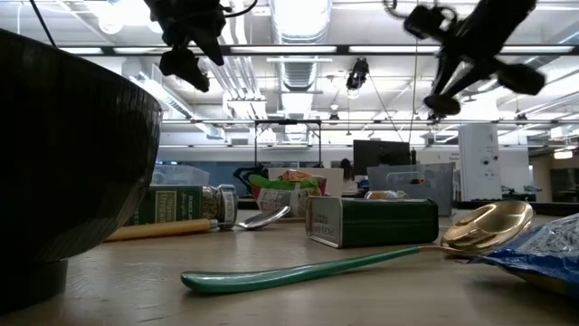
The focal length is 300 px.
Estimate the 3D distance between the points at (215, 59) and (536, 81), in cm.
42.7
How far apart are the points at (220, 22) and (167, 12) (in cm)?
8.9
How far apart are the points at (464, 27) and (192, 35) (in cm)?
37.3
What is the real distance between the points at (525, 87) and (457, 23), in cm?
13.2
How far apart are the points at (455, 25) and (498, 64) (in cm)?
9.2
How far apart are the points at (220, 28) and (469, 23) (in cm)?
39.2
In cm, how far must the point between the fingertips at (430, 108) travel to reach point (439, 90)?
3.1
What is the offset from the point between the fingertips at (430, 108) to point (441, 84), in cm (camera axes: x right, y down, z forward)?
0.2, -2.7, -2.7
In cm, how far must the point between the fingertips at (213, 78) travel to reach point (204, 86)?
3.9
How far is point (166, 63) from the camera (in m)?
0.518
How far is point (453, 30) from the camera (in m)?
0.430
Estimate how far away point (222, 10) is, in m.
0.516
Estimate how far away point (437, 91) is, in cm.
40.5
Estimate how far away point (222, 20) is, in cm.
51.0
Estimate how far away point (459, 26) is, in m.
0.414
